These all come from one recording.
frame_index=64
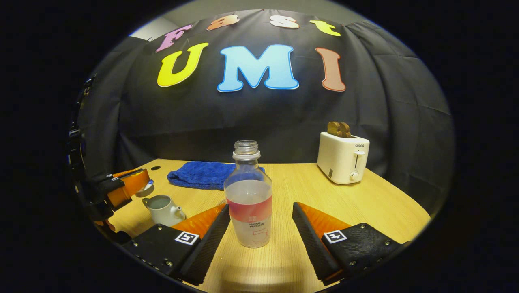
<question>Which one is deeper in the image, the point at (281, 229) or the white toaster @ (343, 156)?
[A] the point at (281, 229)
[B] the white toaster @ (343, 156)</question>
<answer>[B] the white toaster @ (343, 156)</answer>
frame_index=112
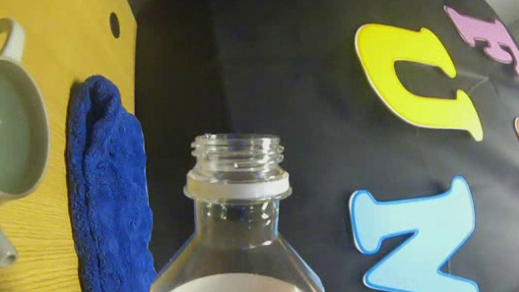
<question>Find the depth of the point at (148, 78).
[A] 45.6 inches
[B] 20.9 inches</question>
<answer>[B] 20.9 inches</answer>
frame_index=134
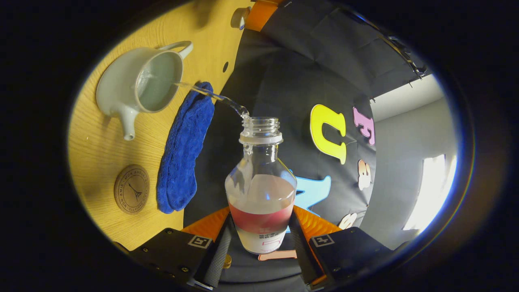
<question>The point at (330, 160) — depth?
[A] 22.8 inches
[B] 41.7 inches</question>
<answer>[A] 22.8 inches</answer>
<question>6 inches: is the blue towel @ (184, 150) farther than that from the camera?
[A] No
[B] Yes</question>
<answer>[B] Yes</answer>
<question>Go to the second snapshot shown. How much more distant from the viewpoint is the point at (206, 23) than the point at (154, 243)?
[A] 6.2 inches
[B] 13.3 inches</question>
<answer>[A] 6.2 inches</answer>
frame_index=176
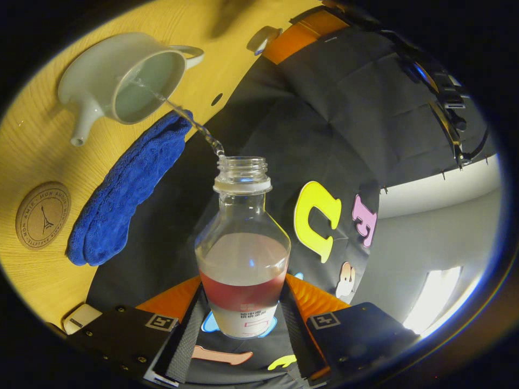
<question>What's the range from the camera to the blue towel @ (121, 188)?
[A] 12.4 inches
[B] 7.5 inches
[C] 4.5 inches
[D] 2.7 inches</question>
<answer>[B] 7.5 inches</answer>
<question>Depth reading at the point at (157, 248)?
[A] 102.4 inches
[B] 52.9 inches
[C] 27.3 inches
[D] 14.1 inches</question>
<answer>[D] 14.1 inches</answer>
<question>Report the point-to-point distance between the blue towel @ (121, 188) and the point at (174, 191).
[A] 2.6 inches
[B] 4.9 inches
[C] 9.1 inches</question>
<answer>[C] 9.1 inches</answer>
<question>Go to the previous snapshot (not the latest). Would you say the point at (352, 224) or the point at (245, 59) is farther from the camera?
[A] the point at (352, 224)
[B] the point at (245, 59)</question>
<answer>[A] the point at (352, 224)</answer>
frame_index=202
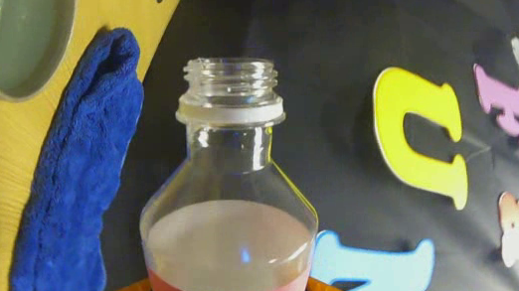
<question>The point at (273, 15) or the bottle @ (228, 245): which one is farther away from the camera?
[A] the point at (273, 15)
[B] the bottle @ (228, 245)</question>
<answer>[A] the point at (273, 15)</answer>
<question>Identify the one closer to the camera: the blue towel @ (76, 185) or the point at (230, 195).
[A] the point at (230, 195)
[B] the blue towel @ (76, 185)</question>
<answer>[A] the point at (230, 195)</answer>
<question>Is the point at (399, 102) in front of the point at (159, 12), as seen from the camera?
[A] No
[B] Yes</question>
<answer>[A] No</answer>
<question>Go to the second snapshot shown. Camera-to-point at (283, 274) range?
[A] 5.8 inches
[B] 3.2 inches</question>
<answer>[B] 3.2 inches</answer>
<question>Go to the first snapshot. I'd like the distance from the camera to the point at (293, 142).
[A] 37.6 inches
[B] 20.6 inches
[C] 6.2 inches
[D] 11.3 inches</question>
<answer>[B] 20.6 inches</answer>
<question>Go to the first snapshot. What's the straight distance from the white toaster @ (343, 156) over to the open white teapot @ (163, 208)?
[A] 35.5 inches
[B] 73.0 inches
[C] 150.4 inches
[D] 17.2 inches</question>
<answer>[D] 17.2 inches</answer>
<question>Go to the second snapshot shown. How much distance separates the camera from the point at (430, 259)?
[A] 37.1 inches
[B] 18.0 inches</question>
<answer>[B] 18.0 inches</answer>
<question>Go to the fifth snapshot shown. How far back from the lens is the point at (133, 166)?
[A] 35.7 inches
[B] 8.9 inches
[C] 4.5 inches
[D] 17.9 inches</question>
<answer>[D] 17.9 inches</answer>
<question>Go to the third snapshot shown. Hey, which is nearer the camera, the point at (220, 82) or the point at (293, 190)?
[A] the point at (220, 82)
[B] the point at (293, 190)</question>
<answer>[B] the point at (293, 190)</answer>
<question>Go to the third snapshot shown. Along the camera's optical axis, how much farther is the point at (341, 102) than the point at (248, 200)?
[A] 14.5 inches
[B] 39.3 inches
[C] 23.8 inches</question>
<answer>[C] 23.8 inches</answer>
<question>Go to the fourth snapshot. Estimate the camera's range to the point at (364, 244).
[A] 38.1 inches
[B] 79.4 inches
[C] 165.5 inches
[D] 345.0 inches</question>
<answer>[A] 38.1 inches</answer>
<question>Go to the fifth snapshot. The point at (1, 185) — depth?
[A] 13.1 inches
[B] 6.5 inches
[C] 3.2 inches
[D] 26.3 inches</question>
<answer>[B] 6.5 inches</answer>
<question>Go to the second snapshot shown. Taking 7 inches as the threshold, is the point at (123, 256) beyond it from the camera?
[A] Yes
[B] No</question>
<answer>[A] Yes</answer>
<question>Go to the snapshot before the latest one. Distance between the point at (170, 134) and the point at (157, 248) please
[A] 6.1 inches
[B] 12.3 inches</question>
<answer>[B] 12.3 inches</answer>
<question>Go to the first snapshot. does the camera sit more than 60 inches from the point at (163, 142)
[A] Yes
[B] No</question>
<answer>[B] No</answer>
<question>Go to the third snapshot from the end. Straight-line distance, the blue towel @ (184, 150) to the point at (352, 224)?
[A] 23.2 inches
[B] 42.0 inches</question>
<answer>[B] 42.0 inches</answer>
